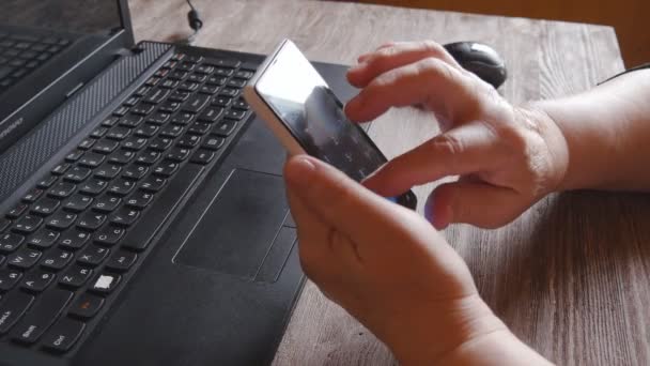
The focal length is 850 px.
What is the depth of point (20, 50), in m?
0.656
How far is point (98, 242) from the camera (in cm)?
56.6
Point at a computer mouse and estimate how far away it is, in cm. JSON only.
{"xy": [479, 61], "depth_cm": 75.8}
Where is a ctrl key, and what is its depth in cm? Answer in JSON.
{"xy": [63, 335], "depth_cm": 51.3}
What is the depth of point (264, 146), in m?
0.685
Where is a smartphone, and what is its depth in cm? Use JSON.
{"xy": [312, 117], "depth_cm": 56.6}
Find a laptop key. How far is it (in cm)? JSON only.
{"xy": [161, 209], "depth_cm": 60.3}
